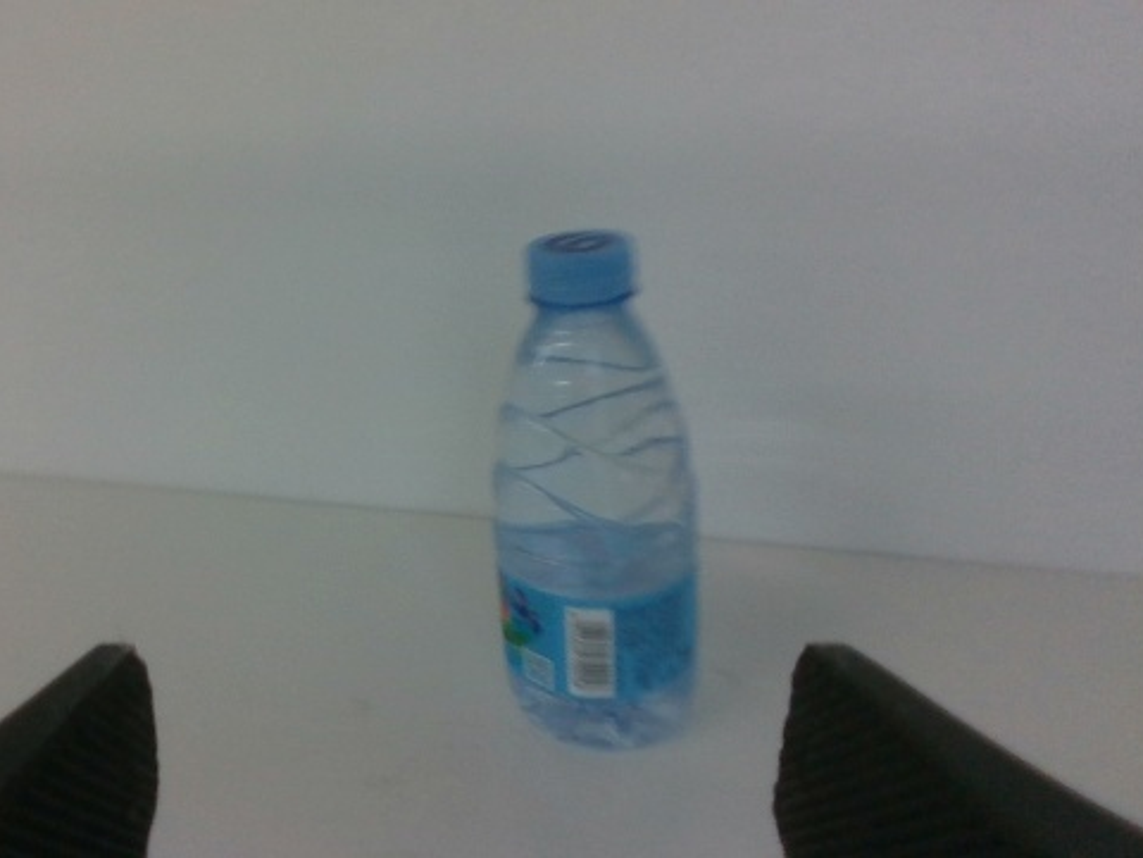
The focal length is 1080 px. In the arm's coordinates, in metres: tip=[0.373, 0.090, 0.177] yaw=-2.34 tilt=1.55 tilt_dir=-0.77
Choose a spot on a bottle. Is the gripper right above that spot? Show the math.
Bottle: pixel (591, 468)
Going straight down, the gripper lands: below the picture
Offset right in the picture ≈ 0.041 m
Offset up in the picture ≈ 0.194 m
Picture right, in the arm's axes = (cos(yaw), sin(yaw)) = (cos(-2.34), sin(-2.34)) = (-0.696, -0.718)
Picture up, in the arm's axes = (-sin(yaw), cos(yaw)) = (0.718, -0.696)
Move = offset right × picture right + offset up × picture up = 0.041 × (-0.696, -0.718) + 0.194 × (0.718, -0.696) = (0.111, -0.164) m
Goal = tip + move = (0.373, 0.090) + (0.111, -0.164) = (0.484, -0.074) m
Length of the move = √(0.111² + (-0.164)²) = 0.198 m
Lined up (within 0.02 m)? 0.198 ≥ 0.02, so no
